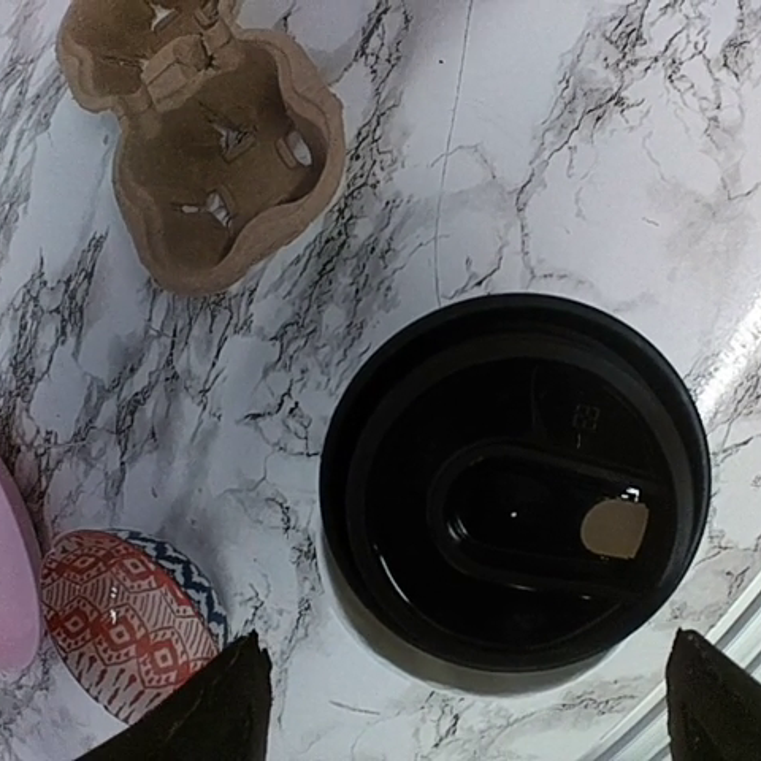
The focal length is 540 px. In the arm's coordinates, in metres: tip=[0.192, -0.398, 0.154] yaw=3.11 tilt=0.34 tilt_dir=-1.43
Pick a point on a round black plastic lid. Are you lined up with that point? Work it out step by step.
Round black plastic lid: at (517, 455)
Spot straight below the gripper: (470, 635)
Gap right in the picture ~ 0.009 m
Gap up in the picture ~ 0.040 m
Picture right, in the arm's axes = (cos(yaw), sin(yaw)) = (cos(3.11), sin(3.11)) = (-1.000, 0.032)
Picture up, in the arm's axes = (-sin(yaw), cos(yaw)) = (-0.032, -1.000)
Move = gap right * picture right + gap up * picture up = 0.009 * (-1.000, 0.032) + 0.040 * (-0.032, -1.000) = (-0.010, -0.040) m
New position = tip + move = (0.192, -0.398) + (-0.010, -0.040) = (0.182, -0.438) m
Distance to move = sqrt((-0.010)**2 + (-0.040)**2) = 0.041 m
Lined up (within 0.02 m)? 0.041 >= 0.02, so no
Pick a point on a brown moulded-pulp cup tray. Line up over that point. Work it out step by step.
Brown moulded-pulp cup tray: at (232, 151)
Spot straight below the gripper: (470, 635)
Gap right in the picture ~ -0.119 m
Gap up in the picture ~ 0.157 m
Picture right, in the arm's axes = (cos(yaw), sin(yaw)) = (cos(3.11), sin(3.11)) = (-1.000, 0.032)
Picture up, in the arm's axes = (-sin(yaw), cos(yaw)) = (-0.032, -1.000)
Move = gap right * picture right + gap up * picture up = -0.119 * (-1.000, 0.032) + 0.157 * (-0.032, -1.000) = (0.114, -0.161) m
New position = tip + move = (0.192, -0.398) + (0.114, -0.161) = (0.306, -0.559) m
Distance to move = sqrt(0.114**2 + (-0.161)**2) = 0.197 m
Already lined up (within 0.02 m)? 0.197 >= 0.02, so no
